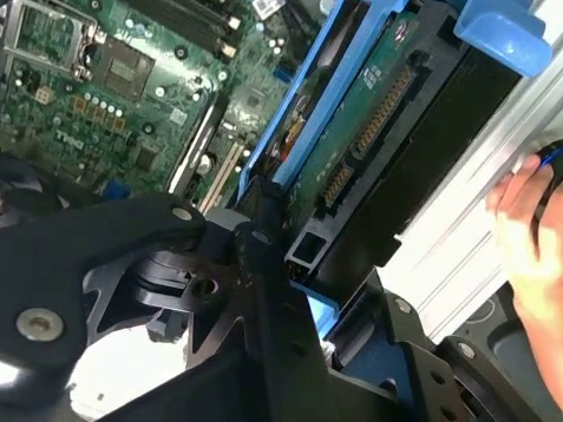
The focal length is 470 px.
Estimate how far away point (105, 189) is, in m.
0.450
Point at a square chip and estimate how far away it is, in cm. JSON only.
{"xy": [124, 70], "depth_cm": 39.6}
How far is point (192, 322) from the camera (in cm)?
10.9
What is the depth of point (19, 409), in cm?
6.4
